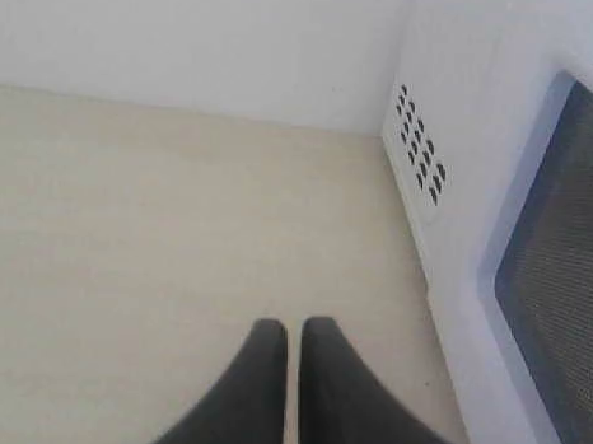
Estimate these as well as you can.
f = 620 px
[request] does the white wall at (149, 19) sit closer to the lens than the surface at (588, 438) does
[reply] No
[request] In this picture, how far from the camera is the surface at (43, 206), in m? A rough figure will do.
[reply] Approximately 0.49 metres
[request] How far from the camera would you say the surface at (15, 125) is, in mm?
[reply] Approximately 603 millimetres
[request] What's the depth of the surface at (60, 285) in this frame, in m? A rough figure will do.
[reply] Approximately 0.42 metres
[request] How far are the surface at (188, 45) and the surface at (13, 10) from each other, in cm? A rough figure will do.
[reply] Approximately 17 centimetres
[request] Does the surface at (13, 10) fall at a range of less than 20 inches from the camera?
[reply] No
